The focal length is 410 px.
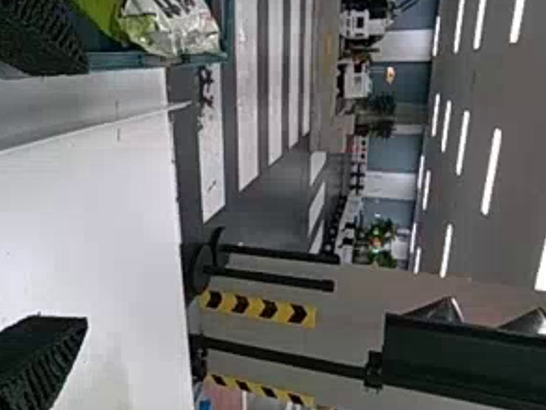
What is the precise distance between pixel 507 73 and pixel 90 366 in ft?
21.59

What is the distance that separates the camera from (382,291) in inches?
112.47

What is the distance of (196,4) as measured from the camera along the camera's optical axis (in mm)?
392

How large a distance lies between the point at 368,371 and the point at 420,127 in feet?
45.08

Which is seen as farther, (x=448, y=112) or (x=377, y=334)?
(x=448, y=112)

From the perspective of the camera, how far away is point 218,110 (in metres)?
2.80

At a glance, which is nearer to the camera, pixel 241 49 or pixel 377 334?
pixel 377 334

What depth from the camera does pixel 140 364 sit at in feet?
2.08

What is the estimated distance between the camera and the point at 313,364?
172.3cm

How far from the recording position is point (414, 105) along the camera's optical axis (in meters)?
14.05

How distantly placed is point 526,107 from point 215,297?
4347 mm

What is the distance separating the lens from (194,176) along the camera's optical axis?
2.52 metres

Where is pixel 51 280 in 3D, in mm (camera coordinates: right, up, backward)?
(-250, -85, -436)

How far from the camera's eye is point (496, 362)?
64.02 inches

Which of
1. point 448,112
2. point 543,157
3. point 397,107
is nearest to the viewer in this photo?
point 543,157

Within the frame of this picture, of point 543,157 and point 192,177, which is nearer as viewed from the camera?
point 192,177

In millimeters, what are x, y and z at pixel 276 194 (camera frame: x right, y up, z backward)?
(30, 122, -4742)

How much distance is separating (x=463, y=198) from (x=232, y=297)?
6.39m

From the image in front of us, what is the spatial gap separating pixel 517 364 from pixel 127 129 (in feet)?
5.58

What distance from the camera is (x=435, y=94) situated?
41.660ft

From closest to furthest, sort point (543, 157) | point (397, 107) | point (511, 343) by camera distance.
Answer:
point (511, 343) < point (543, 157) < point (397, 107)

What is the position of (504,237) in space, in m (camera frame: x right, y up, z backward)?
(2.867, -0.404, -5.277)

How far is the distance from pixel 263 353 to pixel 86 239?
4.716 ft
